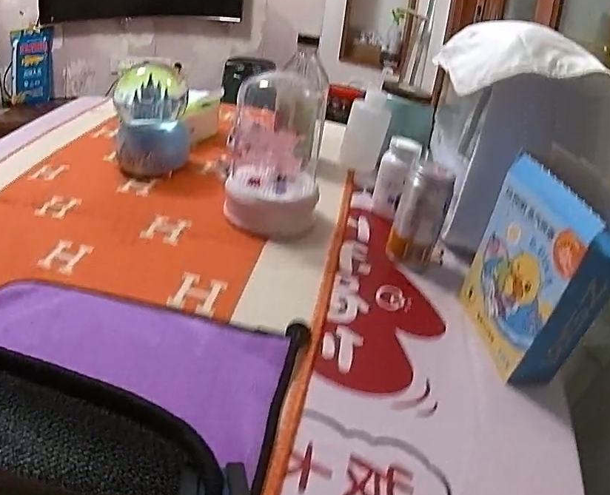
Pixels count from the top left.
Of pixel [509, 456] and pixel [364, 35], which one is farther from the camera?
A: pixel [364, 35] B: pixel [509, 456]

A

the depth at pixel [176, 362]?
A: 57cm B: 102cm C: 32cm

C

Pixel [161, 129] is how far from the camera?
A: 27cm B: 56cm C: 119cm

B

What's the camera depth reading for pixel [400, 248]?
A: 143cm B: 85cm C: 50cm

C

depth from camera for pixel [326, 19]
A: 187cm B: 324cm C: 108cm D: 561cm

A

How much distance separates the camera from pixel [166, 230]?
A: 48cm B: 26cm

A

